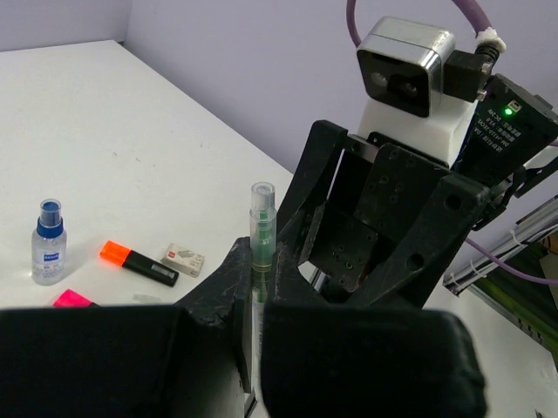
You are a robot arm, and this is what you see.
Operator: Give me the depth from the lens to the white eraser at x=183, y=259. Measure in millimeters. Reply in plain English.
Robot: The white eraser at x=183, y=259 lies at roughly 492 mm from the camera.
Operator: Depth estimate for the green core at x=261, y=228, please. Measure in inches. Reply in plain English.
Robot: The green core at x=261, y=228 appears at a camera distance of 4.7 in.
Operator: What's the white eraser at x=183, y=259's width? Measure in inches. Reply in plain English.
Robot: A grasp on the white eraser at x=183, y=259 requires a jaw opening of about 1.3 in.
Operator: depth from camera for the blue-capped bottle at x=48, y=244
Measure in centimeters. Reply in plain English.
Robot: In camera coordinates, the blue-capped bottle at x=48, y=244 has a depth of 35.0 cm.
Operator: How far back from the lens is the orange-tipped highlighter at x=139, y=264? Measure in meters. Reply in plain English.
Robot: The depth of the orange-tipped highlighter at x=139, y=264 is 0.457 m.
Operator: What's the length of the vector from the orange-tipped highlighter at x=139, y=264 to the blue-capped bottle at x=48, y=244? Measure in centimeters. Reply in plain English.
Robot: The distance from the orange-tipped highlighter at x=139, y=264 to the blue-capped bottle at x=48, y=244 is 12.4 cm.
